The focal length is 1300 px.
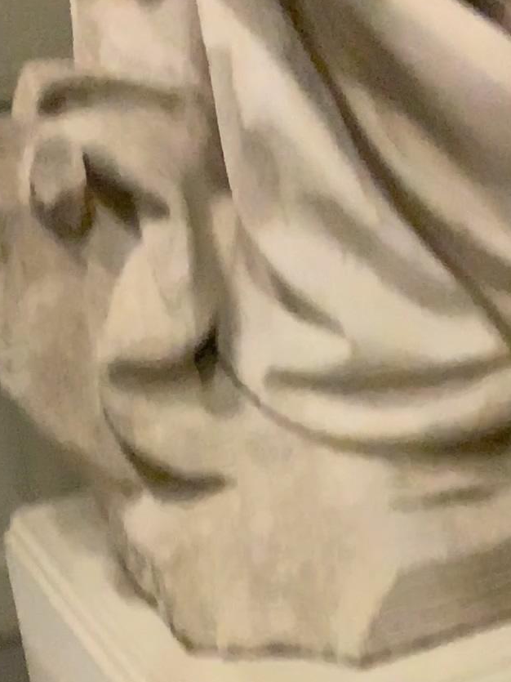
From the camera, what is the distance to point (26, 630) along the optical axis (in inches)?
99.4

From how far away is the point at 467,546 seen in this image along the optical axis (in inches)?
74.0

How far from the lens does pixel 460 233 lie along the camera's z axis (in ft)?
5.77

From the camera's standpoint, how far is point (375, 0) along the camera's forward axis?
169 centimetres

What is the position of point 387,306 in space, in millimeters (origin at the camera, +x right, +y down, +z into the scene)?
(189, -48, 1879)

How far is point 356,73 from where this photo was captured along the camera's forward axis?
1757mm

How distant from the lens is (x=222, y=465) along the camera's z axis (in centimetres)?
197

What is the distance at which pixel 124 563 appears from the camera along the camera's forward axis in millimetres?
2067

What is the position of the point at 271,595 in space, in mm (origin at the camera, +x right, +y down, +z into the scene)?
(23, 370, 1881)

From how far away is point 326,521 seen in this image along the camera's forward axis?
74.5 inches

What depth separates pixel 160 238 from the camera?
2011mm

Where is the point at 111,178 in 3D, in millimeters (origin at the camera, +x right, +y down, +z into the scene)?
(-228, -256, 2096)
